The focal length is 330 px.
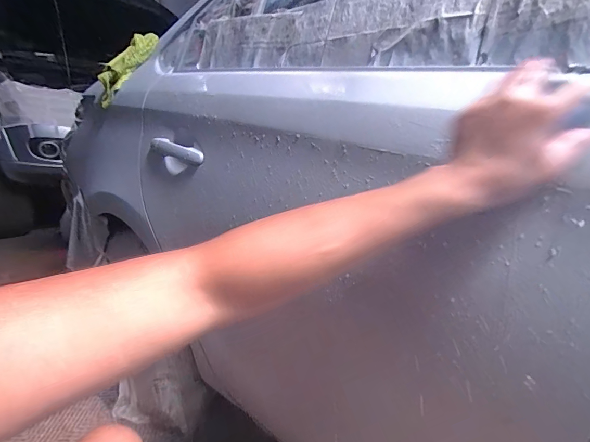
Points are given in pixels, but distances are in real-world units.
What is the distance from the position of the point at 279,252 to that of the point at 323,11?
0.516 m

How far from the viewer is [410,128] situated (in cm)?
42.7

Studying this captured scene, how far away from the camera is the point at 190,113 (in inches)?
28.72

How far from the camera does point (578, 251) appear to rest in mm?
318

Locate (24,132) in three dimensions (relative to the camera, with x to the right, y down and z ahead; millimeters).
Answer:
(-1414, -460, 1732)

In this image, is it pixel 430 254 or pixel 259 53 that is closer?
pixel 430 254

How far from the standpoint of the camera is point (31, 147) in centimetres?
178.1

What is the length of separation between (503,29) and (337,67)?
0.774 feet

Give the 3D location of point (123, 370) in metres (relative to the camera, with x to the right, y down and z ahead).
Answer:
(-0.114, 0.099, 0.220)

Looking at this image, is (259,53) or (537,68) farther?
(259,53)

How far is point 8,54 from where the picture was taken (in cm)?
197.0

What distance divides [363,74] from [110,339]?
466 millimetres

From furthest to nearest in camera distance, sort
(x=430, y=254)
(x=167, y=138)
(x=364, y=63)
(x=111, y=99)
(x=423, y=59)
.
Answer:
(x=111, y=99)
(x=167, y=138)
(x=364, y=63)
(x=423, y=59)
(x=430, y=254)

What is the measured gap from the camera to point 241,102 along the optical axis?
637 mm

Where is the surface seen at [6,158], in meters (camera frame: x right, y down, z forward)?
(-1.602, -0.345, 1.842)

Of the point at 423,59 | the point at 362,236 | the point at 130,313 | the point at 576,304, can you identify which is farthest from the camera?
the point at 423,59

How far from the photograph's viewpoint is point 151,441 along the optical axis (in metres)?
0.964

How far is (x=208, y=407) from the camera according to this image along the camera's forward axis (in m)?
0.967

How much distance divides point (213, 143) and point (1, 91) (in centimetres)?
175.4

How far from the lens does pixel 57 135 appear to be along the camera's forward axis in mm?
1798

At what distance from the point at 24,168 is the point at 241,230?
2214mm

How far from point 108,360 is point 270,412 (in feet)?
2.119

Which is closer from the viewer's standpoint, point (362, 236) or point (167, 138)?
point (362, 236)
